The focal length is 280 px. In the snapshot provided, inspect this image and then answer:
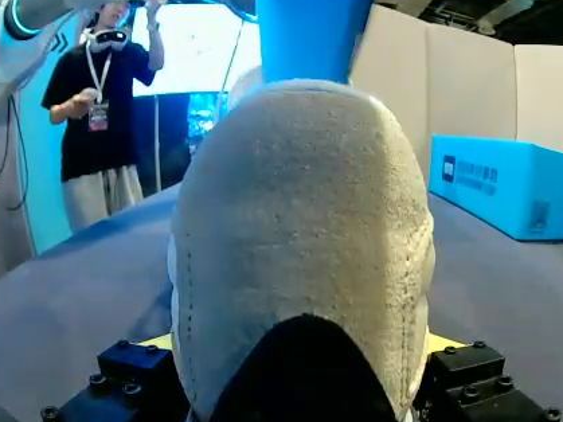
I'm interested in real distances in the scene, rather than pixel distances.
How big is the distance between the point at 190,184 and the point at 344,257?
0.05 m

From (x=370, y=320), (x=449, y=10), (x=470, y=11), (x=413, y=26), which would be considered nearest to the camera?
(x=370, y=320)

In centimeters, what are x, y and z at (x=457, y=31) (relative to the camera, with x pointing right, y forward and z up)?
(130.2, 152.9, 140.9)

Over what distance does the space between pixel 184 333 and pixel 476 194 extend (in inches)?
20.18

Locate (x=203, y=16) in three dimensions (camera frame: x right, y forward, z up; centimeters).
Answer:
(-53.5, 149.5, 128.0)

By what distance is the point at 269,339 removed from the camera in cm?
6.3

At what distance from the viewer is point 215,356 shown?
0.220 feet

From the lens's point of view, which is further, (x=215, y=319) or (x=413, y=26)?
(x=413, y=26)

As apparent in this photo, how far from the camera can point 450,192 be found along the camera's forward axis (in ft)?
1.69

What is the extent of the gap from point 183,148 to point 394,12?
6.074 feet

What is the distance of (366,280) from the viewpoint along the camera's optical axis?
0.07 metres

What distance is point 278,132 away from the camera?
74 mm

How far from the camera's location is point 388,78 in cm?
164.2

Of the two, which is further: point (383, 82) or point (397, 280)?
point (383, 82)

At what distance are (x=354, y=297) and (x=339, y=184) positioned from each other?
1.16 inches

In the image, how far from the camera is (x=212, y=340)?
69 mm

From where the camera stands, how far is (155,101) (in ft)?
5.24
